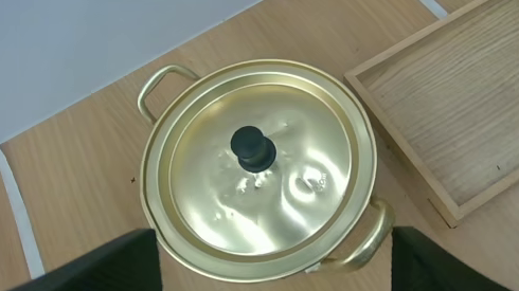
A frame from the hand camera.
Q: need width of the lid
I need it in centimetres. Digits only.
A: 16.8
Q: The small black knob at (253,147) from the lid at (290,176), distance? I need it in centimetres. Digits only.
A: 3.5
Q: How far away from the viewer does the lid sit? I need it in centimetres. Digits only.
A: 28.4
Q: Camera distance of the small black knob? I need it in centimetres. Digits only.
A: 26.7
